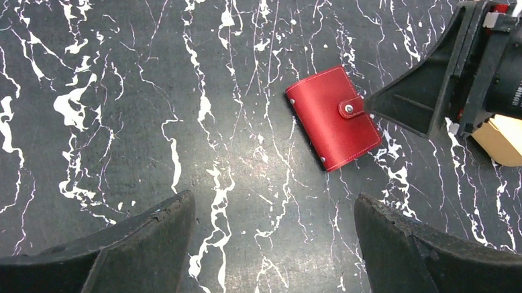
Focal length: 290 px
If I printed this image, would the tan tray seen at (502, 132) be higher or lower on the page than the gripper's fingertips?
higher

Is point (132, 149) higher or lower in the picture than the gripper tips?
higher

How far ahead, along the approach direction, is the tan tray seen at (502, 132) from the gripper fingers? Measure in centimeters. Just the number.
17.3

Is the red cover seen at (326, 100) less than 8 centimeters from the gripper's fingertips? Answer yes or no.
no

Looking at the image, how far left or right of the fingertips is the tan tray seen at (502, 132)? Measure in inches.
right by 10.9

